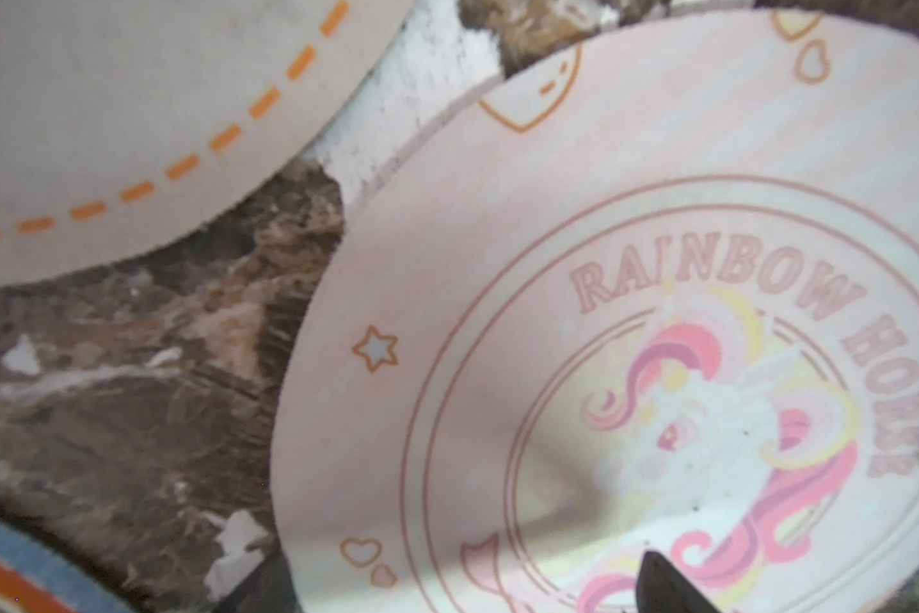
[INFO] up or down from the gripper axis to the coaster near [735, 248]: up
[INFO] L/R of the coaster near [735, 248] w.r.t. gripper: right
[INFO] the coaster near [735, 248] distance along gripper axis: 0.021 m
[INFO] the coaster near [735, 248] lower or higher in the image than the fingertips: higher
